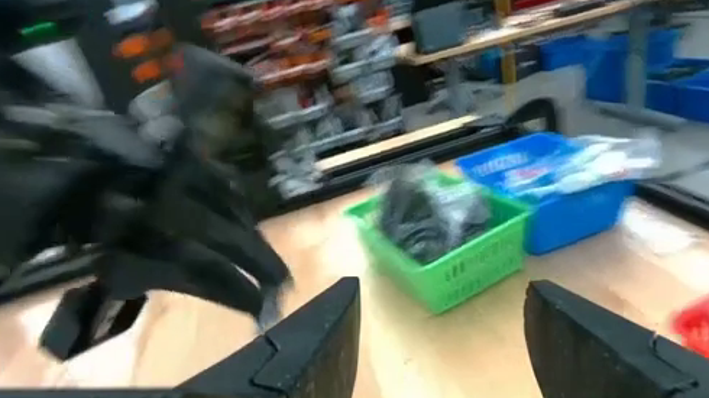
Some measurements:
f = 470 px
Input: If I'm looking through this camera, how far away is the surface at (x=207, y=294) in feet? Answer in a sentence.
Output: The camera is separated from the surface at (x=207, y=294) by 0.8 ft.
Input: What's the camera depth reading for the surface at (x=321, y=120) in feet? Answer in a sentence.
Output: In camera coordinates, the surface at (x=321, y=120) has a depth of 7.3 ft.
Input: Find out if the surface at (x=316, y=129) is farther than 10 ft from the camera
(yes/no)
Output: no
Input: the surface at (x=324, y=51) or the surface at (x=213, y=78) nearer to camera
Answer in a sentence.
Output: For the surface at (x=324, y=51) versus the surface at (x=213, y=78), closer to the camera is the surface at (x=213, y=78).
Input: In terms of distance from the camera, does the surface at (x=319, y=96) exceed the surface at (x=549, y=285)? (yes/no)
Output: yes
